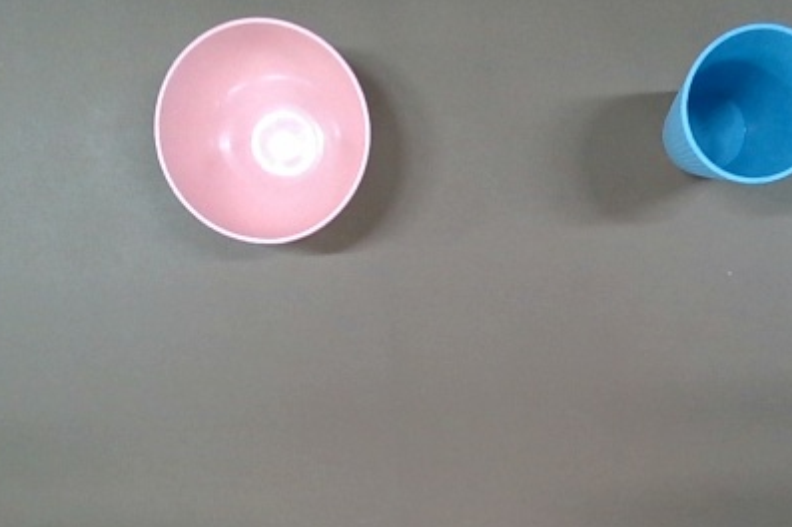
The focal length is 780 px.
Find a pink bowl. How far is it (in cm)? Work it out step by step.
Position in the image: (264, 134)
Endpoints: (184, 51), (342, 209)
Apparent size = sqrt((342 - 184)**2 + (209 - 51)**2) = 223 px
Real size ~ 13.5 cm
Distance = focal length * real size / apparent size = 780 * 13.5 / 223 = 47.2 cm
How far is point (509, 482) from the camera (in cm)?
56.4
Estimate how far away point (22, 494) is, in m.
0.58
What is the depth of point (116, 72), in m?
0.53
